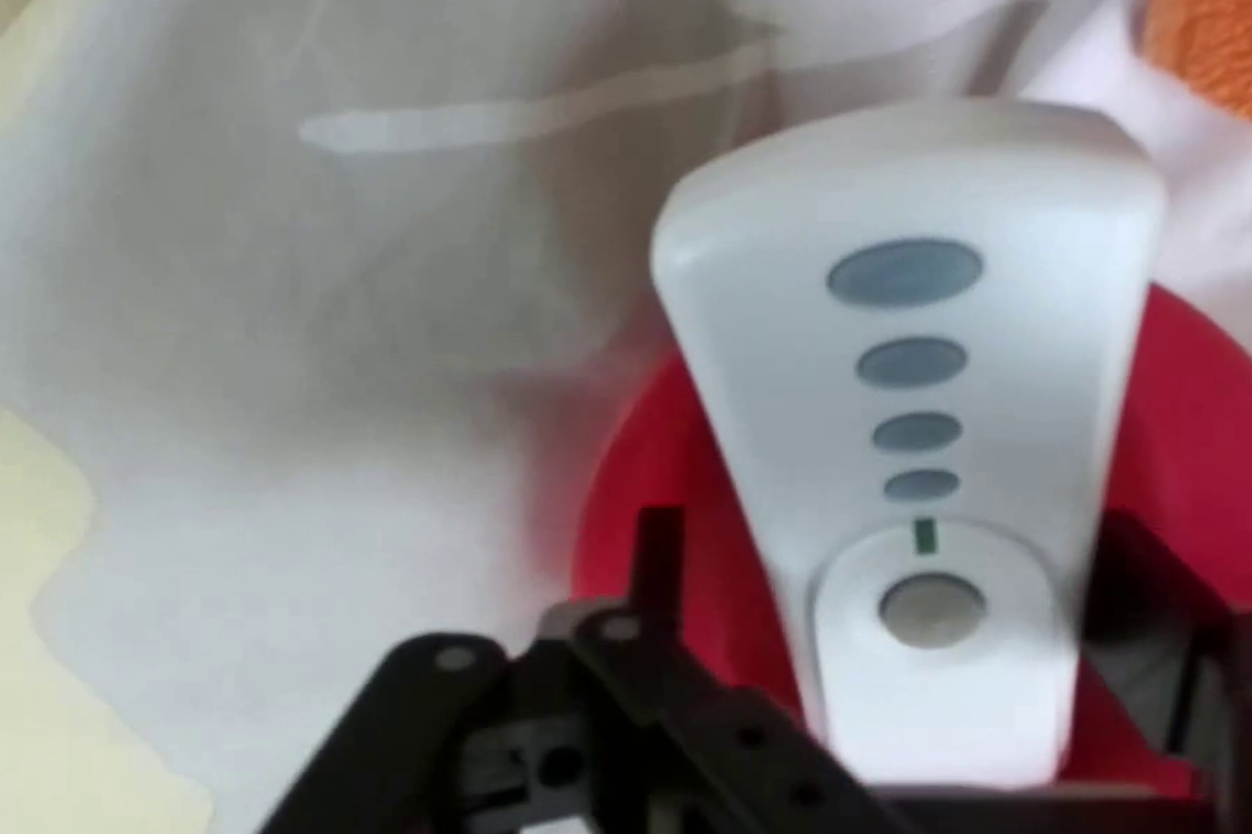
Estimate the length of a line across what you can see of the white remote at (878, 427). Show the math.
Physical size: about 5.3 cm
Endpoints: (699, 395), (1106, 469)
Size in the image = sqrt((1106 - 699)^2 + (469 - 395)^2) = 414 px
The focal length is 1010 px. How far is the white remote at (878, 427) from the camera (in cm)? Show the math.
Depth = focal length * physical size / size in the image = 1010 * 5.3 / 414 = 12.9 cm
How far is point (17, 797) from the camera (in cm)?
20.2
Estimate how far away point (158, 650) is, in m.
0.176
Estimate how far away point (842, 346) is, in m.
0.118
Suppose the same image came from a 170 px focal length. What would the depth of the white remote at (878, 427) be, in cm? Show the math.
Depth = focal length * physical size / size in the image = 170 * 5.3 / 414 = 2.2 cm
